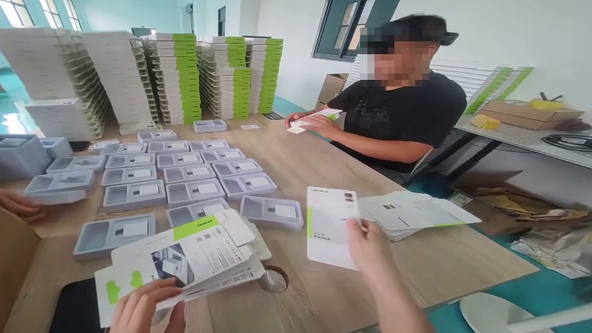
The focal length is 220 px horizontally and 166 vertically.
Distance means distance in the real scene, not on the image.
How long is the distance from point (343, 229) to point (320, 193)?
9.8cm

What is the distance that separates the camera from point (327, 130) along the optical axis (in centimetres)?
85.2

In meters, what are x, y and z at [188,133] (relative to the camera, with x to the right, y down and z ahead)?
(-0.451, -0.185, 0.851)

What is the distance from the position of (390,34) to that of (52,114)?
123.2cm

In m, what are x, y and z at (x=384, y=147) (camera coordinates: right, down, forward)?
(0.279, -0.088, 0.857)

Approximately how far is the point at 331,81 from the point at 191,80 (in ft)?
6.108

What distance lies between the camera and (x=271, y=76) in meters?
1.076

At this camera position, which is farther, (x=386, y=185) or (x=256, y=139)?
(x=256, y=139)

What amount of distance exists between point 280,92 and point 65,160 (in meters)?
4.041

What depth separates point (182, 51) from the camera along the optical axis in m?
0.704

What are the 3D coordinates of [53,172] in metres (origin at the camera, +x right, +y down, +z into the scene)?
(-0.673, 0.033, 0.464)

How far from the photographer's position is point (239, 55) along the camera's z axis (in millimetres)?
915

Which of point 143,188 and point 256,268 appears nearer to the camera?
point 256,268

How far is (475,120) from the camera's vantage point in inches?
65.78

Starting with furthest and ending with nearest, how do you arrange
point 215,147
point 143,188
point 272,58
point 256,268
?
point 272,58, point 215,147, point 143,188, point 256,268

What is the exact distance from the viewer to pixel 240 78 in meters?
0.928

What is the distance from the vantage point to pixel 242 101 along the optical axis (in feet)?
3.355

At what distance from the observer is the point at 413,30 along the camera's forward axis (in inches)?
31.16

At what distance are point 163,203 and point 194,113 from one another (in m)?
0.635

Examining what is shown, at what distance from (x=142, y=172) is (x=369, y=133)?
0.894m

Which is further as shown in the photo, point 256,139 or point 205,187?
point 256,139

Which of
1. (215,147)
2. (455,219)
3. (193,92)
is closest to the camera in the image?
(455,219)

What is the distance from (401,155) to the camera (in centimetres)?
86.8
